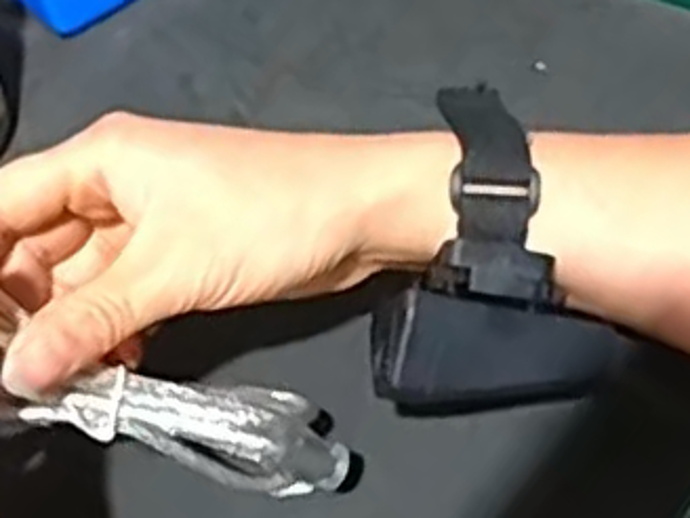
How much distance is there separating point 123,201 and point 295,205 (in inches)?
2.09

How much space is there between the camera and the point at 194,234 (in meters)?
0.356

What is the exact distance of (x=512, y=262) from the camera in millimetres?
356

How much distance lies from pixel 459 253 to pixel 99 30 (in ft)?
1.018

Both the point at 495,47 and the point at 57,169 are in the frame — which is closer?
the point at 57,169

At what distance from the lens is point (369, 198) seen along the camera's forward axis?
36.4cm

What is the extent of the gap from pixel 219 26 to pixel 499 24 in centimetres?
14.1

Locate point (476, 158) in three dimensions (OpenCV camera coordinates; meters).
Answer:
(0.041, -0.031, 0.371)

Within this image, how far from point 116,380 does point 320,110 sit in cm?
21.5

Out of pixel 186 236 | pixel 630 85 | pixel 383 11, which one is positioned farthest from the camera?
pixel 383 11

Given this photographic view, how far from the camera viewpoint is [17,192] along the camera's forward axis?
36.9 cm

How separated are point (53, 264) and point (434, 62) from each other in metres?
0.224

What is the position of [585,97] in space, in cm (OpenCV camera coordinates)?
(10.6, -7.1, 51.6)

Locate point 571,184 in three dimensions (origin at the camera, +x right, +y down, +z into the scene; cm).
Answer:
(7.2, -2.4, 37.3)

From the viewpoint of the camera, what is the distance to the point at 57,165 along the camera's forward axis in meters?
0.370

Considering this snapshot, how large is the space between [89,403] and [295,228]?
78mm

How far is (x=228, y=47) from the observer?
1.923 feet

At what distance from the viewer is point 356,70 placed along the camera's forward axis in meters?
0.560

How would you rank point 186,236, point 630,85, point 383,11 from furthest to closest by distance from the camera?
point 383,11, point 630,85, point 186,236

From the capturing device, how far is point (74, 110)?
572 millimetres

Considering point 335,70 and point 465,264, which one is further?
point 335,70

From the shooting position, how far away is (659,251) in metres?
0.369

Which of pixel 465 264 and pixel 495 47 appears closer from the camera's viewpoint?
pixel 465 264
